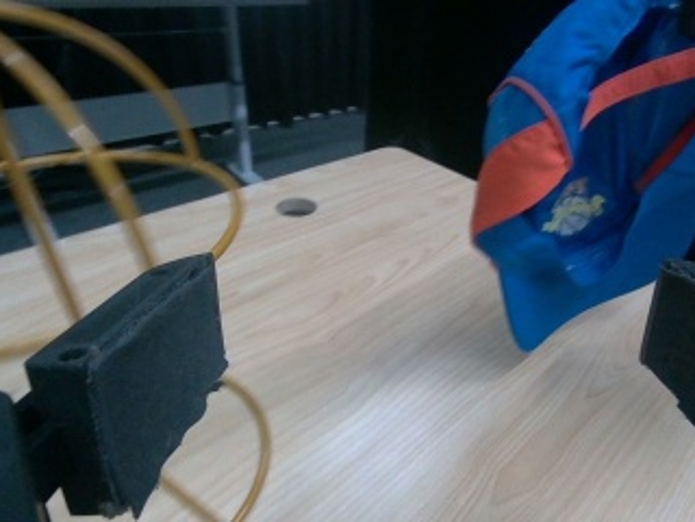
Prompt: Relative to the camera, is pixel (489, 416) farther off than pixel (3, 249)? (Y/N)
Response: N

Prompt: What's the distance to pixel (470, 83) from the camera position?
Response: ~61.3 inches

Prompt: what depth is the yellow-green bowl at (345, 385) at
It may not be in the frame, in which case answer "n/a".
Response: n/a

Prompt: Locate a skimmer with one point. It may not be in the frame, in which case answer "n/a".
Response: n/a

